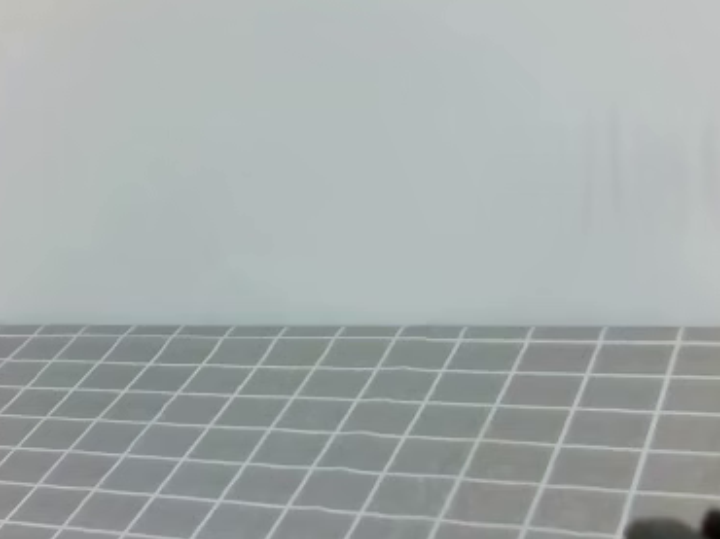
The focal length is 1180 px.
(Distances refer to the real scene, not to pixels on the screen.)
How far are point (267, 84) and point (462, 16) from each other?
12.7 centimetres

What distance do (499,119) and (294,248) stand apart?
164 millimetres

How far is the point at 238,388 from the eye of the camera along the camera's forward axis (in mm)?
767

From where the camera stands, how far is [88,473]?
0.712 m

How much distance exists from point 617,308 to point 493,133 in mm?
131

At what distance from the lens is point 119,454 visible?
0.724 m

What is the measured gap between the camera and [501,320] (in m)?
0.759

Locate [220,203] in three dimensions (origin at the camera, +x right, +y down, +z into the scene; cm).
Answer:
(-9.1, -4.4, 78.0)

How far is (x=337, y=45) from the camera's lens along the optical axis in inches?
27.52

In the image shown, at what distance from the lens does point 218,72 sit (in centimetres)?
73.3

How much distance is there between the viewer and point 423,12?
0.674m

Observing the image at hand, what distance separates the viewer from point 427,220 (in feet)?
2.421

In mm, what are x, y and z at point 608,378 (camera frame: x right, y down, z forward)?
(142, 63, 700)

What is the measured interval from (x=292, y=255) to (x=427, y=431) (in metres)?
0.162

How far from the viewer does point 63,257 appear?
845 mm

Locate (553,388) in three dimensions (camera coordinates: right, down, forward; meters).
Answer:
(0.112, 0.070, 0.703)

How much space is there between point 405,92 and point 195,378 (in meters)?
0.239

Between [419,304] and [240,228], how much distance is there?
0.420 ft
